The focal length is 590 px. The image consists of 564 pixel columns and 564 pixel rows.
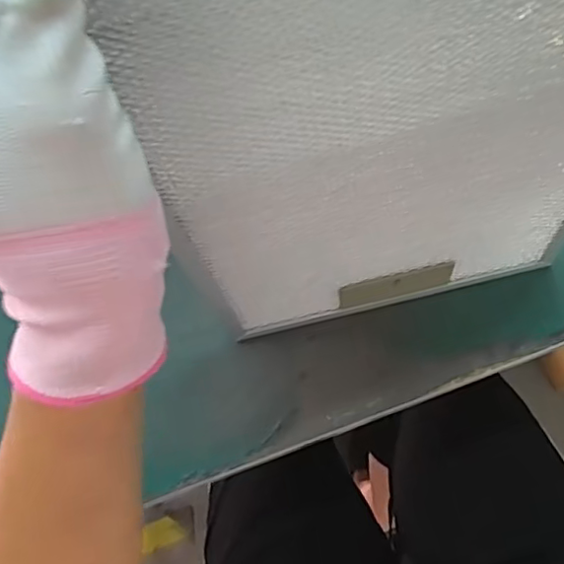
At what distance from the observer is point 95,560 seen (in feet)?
0.82

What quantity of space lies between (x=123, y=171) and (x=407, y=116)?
141mm

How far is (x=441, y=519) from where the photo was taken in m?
0.58

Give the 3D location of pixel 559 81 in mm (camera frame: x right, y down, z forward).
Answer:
(123, -89, 246)

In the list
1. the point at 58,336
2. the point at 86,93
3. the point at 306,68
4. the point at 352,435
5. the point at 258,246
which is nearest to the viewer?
the point at 86,93

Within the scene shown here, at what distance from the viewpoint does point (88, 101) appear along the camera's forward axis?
0.15 meters

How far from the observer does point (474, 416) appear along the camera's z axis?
2.031 feet

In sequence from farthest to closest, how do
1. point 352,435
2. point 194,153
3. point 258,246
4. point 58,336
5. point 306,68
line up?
point 352,435
point 258,246
point 194,153
point 306,68
point 58,336

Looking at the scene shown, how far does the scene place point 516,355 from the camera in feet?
1.43

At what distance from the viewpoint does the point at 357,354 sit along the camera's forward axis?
1.482 ft

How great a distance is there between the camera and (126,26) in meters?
0.19

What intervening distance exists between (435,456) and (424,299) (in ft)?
0.80

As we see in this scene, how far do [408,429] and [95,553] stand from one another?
1.447 ft

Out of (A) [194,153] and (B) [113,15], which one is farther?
(A) [194,153]

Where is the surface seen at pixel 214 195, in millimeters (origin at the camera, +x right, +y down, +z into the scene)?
(-30, -40, 280)

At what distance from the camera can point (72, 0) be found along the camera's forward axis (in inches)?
5.69

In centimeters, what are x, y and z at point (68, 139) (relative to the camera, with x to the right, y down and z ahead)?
(-4.9, -3.3, 14.5)

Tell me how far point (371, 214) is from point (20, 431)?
0.693 feet

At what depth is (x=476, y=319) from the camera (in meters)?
0.44

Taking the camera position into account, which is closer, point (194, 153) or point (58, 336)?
point (58, 336)

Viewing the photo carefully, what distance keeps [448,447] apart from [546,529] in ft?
0.40

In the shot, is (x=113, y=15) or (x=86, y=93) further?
(x=113, y=15)

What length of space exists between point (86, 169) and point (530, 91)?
19.3 cm
